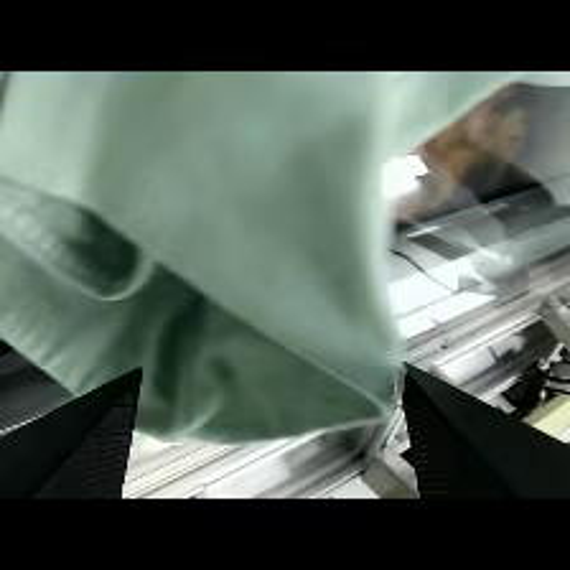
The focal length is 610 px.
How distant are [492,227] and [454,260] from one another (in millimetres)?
44

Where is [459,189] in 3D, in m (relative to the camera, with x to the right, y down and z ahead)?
(0.123, -0.067, 0.389)

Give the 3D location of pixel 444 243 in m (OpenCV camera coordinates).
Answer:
(0.116, -0.033, 0.396)

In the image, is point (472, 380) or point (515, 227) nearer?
point (515, 227)

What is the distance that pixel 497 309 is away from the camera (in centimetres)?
53.8

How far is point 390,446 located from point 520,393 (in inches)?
10.11

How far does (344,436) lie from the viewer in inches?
20.90

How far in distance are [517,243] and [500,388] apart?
242 mm

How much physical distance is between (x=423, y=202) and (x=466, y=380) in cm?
31.4

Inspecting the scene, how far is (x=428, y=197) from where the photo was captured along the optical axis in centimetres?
36.7

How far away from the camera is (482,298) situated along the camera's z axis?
51.4 centimetres

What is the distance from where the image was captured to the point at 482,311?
20.76 inches

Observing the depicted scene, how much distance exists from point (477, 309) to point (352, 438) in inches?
6.16

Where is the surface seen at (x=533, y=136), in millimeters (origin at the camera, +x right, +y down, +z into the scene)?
(173, -103, 395)

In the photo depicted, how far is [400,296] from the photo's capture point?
405 millimetres

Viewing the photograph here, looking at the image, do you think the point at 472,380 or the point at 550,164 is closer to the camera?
the point at 550,164

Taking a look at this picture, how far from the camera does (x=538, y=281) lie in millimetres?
572

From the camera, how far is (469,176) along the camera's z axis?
1.268 feet

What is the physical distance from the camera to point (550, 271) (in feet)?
1.891

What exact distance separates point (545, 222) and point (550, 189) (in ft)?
0.090

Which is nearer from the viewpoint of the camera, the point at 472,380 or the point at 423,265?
the point at 423,265
